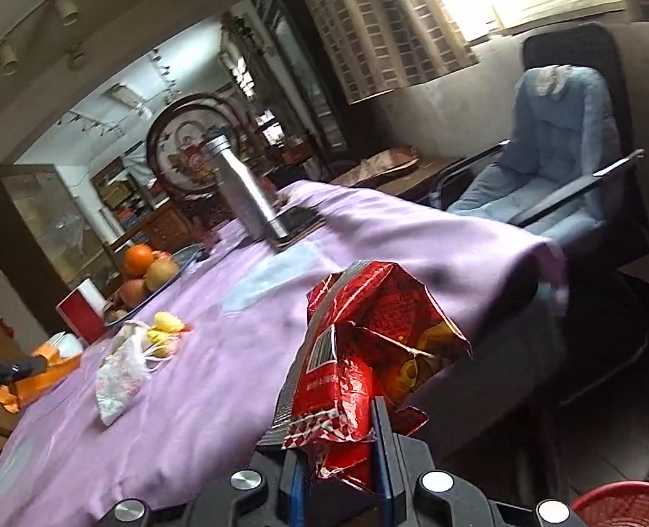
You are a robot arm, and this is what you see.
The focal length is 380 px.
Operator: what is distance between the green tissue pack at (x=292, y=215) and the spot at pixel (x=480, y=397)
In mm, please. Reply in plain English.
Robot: This photo doesn't show any green tissue pack.
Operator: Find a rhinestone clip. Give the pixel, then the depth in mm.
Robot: I can't find the rhinestone clip in this picture.
Operator: Give a pixel on the crumpled red snack bag, and its distance along the optical axis in mm.
Robot: (x=365, y=349), 138 mm
Operator: Checking: how far is the spot at pixel (x=47, y=293) from the spot at pixel (x=295, y=408), in mm? Reply in plain English.
Robot: Between the spot at pixel (x=47, y=293) and the spot at pixel (x=295, y=408), the distance is 2954 mm.
Operator: How far away from the viewer does the blue-cushioned chair sit, in mm? Reply in plain English.
Robot: The distance from the camera to the blue-cushioned chair is 831 mm.
